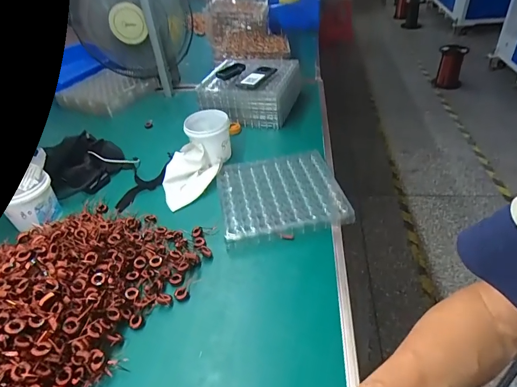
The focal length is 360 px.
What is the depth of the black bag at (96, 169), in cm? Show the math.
Endpoints: (56, 197), (137, 158)
True span: about 25.3 cm
Apparent span = sqrt((137 - 56)^2 + (197 - 158)^2) = 90 px
Distance from the camera = focal length * true span / apparent span = 360 * 25.3 / 90 = 101.2 cm
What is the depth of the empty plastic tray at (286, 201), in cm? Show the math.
Endpoints: (221, 205), (341, 187)
True span: about 30.5 cm
Apparent span = sqrt((341 - 221)^2 + (205 - 187)^2) = 121 px
Distance from the camera = focal length * true span / apparent span = 360 * 30.5 / 121 = 90.7 cm
